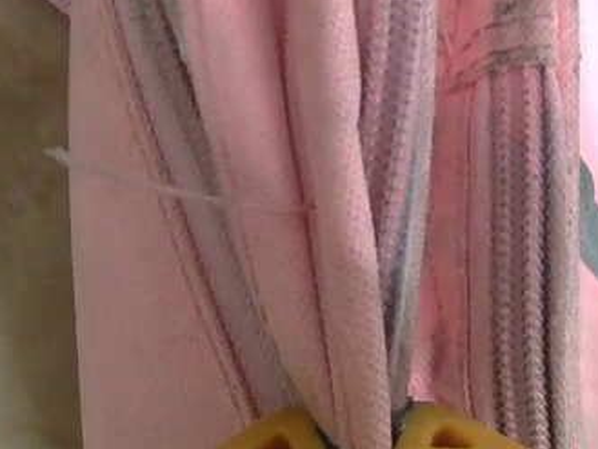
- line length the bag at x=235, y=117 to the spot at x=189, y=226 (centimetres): 2.1
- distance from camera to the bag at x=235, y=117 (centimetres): 8.2
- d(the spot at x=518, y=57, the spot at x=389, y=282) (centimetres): 4.2
